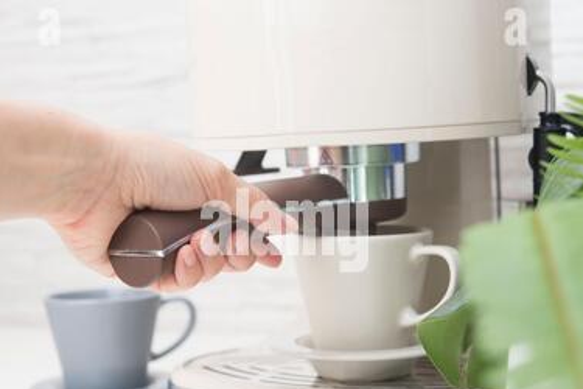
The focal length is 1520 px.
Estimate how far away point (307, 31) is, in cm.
92.2
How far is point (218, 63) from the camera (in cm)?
95.6
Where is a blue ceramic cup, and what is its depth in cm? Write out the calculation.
Pixel: (109, 336)
Endpoints: (58, 349), (195, 316)
Apparent span = √((195 − 58)² + (349 − 316)²) = 141 px
Real span ≈ 10.4 cm
Distance from the camera = focal length × real span ÷ apparent span = 1520 × 10.4 ÷ 141 = 112.1 cm
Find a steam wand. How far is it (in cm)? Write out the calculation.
Pixel: (548, 125)
Endpoints: (535, 63), (535, 204)
Apparent span = 204 − 63 = 141 px
Real span ≈ 8.5 cm
Distance from the camera = focal length × real span ÷ apparent span = 1520 × 8.5 ÷ 141 = 91.6 cm
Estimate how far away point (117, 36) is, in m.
1.439
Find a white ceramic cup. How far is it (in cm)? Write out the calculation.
Pixel: (367, 296)
Endpoints: (319, 374), (409, 229)
Apparent span = √((409 − 319)² + (374 − 229)²) = 171 px
Real span ≈ 10.9 cm
Distance from the camera = focal length × real span ÷ apparent span = 1520 × 10.9 ÷ 171 = 96.9 cm
